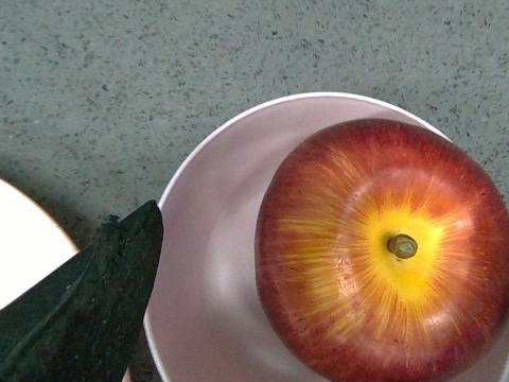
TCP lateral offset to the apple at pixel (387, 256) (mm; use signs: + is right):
12
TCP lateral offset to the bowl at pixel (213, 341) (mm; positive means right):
-38
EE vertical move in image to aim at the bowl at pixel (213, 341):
down
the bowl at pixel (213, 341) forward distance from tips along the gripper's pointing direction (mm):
10
